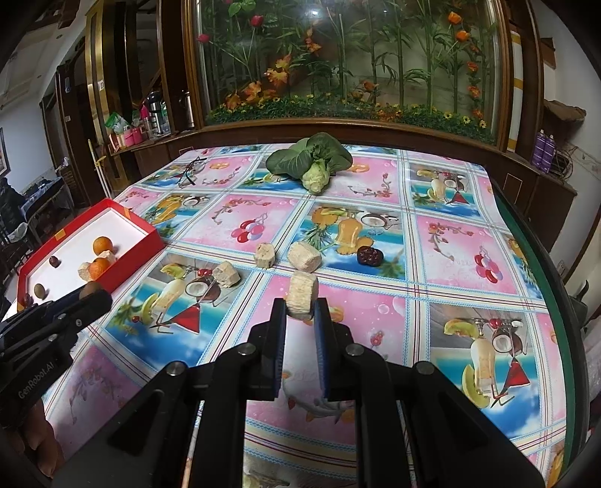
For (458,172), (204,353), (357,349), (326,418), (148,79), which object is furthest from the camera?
(148,79)

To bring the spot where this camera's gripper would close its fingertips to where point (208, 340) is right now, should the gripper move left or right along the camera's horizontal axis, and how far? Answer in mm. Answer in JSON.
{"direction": "left", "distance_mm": 70}

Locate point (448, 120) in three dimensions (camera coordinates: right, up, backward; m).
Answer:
(0.748, 0.633, -0.840)

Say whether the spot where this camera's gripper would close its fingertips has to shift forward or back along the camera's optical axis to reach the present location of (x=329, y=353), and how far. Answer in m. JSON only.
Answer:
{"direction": "back", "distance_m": 0.056}

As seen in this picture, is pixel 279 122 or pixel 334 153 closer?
pixel 334 153

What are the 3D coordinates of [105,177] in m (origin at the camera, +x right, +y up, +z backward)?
(-1.708, 0.621, -1.458)

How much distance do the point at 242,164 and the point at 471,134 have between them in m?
1.12

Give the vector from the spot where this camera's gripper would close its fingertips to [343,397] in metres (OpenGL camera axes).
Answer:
(0.014, -0.012, 0.067)

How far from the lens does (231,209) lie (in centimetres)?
31.3

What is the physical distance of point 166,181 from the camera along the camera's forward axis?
0.44 m

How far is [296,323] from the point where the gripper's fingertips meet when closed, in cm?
4.5

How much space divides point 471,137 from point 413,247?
109.4 centimetres

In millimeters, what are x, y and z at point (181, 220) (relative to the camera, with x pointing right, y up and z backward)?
(-167, 39, -303)

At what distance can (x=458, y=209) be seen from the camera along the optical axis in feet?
0.94

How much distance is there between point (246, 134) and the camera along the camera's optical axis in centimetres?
116.9

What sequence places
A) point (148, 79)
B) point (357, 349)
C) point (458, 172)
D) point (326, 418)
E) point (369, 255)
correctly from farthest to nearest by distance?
point (148, 79) > point (458, 172) > point (369, 255) > point (326, 418) > point (357, 349)

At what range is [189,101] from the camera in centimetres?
118.5

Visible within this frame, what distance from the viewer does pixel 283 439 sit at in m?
0.10

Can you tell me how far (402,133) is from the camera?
91.3cm

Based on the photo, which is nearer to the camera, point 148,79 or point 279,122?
point 279,122

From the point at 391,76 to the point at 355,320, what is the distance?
1.20 m

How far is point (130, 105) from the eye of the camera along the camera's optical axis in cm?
136.0

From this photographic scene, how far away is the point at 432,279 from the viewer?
19.1 centimetres

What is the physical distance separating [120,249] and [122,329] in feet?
0.47

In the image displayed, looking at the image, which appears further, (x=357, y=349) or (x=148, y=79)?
(x=148, y=79)

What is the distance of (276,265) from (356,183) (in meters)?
0.21

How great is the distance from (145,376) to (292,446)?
0.12 m
